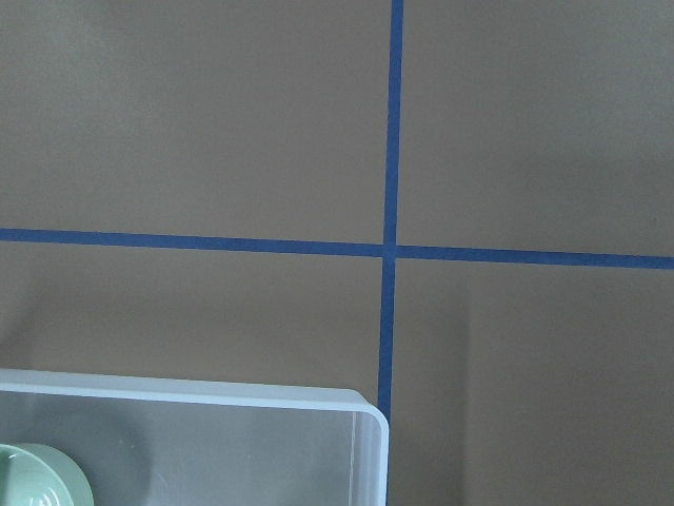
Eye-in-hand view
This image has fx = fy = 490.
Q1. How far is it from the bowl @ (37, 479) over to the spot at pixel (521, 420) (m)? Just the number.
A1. 0.366

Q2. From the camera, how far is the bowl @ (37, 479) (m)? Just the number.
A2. 0.366

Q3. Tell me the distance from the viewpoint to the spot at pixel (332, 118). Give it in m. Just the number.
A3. 0.391

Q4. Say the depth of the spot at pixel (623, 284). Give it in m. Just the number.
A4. 0.375

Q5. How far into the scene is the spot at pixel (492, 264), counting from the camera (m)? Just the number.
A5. 0.378

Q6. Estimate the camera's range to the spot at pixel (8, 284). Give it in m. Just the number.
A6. 0.382

